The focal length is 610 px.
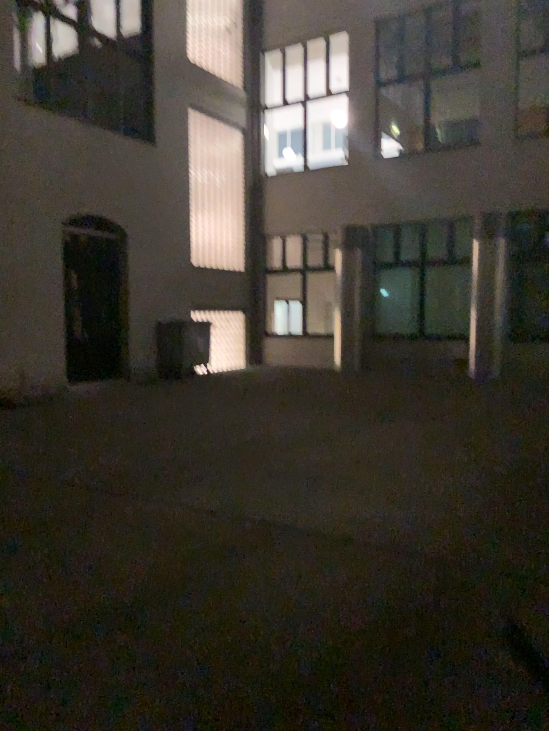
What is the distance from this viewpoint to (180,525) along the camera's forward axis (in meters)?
3.82

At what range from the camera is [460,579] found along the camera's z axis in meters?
3.08

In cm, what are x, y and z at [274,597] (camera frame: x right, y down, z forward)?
(1, 117, 296)

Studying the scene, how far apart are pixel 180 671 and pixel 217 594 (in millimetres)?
595

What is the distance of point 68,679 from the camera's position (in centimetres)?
235

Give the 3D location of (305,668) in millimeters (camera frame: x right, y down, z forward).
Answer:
(130, 1241, 2428)

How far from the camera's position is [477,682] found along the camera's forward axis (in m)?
2.31

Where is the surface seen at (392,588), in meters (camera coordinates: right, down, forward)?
(0.59, 1.15, 3.03)

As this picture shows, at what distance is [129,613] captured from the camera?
112 inches

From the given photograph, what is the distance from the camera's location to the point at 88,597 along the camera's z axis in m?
2.98

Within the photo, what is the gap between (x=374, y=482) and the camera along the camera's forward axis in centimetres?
428

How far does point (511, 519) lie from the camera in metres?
3.76

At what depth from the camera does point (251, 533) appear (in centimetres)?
369

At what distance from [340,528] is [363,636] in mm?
1095
